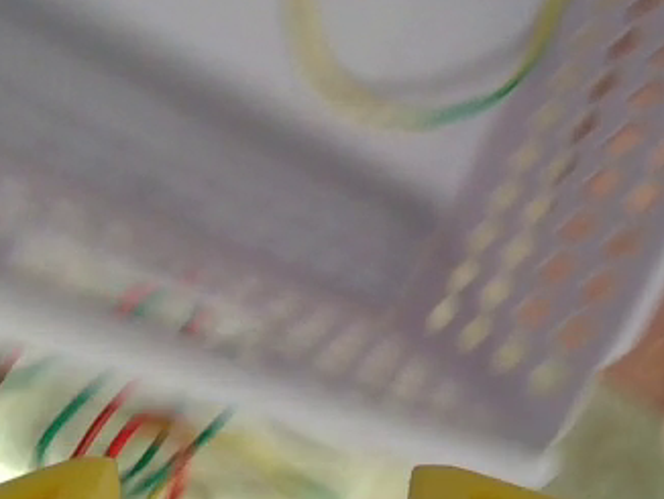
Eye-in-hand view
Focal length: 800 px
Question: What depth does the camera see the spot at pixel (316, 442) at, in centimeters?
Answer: 29.5 cm

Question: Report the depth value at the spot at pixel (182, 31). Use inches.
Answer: 8.6 in

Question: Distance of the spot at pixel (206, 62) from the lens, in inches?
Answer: 8.9 in

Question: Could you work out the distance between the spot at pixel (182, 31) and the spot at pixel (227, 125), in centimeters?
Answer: 3.1 cm

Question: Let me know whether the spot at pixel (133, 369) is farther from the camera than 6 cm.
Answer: yes

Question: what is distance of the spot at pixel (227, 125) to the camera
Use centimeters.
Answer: 23.6 cm

